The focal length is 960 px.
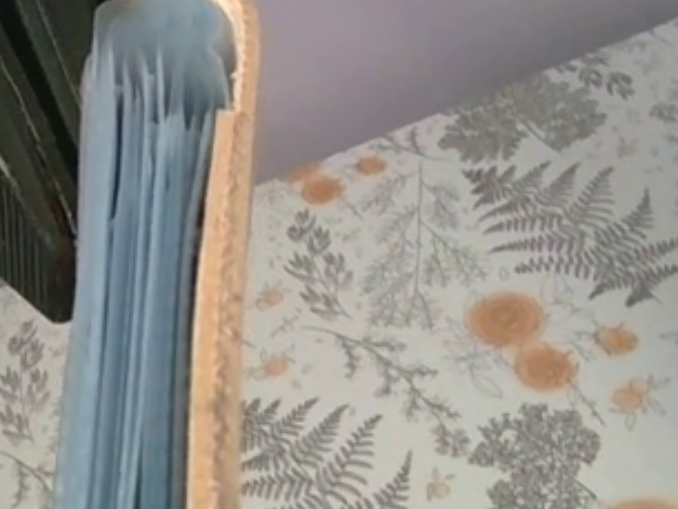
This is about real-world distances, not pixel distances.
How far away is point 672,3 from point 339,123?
270 millimetres

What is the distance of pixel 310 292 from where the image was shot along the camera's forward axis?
0.608 metres

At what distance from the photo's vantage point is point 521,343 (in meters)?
0.547

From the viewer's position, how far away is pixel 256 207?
680 mm

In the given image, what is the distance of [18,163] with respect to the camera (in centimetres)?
10.6

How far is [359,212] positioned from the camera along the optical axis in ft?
2.151

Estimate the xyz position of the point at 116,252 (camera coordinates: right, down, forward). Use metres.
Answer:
(-0.020, 0.000, 0.084)

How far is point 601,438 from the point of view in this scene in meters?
0.495

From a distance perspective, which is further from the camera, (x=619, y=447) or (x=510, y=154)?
(x=510, y=154)

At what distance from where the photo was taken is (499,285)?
1.907 ft

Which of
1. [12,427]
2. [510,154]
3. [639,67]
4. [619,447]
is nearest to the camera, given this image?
[619,447]

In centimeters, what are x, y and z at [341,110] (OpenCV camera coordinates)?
(-0.1, -11.0, 73.9)

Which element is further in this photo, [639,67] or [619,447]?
[639,67]

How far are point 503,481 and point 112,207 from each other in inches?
16.82

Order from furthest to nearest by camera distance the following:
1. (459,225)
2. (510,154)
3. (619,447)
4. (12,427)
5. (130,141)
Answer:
(510,154), (459,225), (12,427), (619,447), (130,141)

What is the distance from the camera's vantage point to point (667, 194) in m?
0.613

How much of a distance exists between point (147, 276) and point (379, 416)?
0.453 meters

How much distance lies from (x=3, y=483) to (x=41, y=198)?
478 mm

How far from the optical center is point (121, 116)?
0.291 ft

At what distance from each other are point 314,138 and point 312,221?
11.2 centimetres

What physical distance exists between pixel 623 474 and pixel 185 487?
17.16 inches

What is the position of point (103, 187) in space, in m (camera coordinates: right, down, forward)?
(-0.022, -0.006, 0.086)

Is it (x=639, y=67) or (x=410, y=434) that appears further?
(x=639, y=67)
